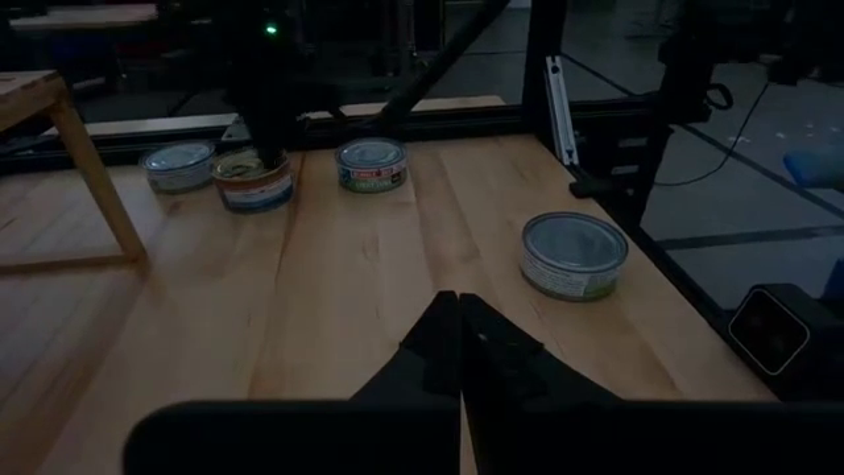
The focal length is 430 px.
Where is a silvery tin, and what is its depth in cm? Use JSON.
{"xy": [572, 253], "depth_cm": 34.3}
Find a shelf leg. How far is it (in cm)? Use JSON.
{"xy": [91, 172], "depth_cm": 34.3}
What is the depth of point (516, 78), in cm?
341.5
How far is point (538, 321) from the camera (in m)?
0.327
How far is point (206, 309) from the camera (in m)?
0.345
